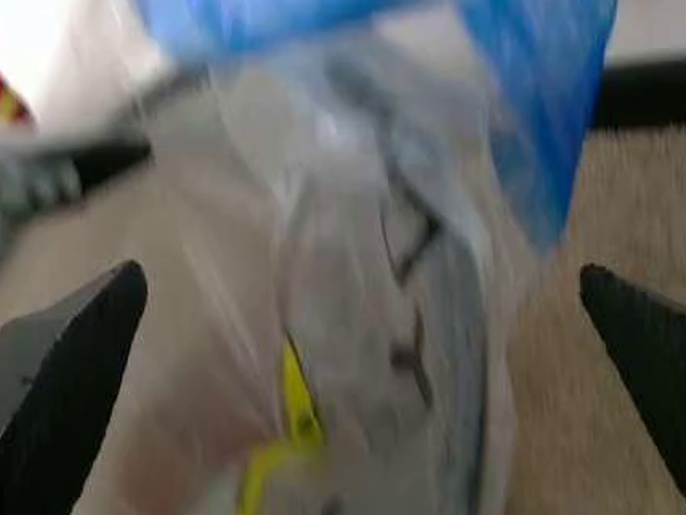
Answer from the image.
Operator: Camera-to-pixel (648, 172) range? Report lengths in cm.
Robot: 39.9cm
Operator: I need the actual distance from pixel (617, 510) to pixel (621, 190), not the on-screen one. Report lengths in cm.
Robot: 17.6cm
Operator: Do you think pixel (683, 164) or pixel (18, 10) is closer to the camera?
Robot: pixel (683, 164)
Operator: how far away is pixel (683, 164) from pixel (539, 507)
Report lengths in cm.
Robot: 21.3cm
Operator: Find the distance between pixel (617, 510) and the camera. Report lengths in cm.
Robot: 32.5cm
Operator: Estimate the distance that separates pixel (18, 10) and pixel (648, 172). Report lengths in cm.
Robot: 67.7cm
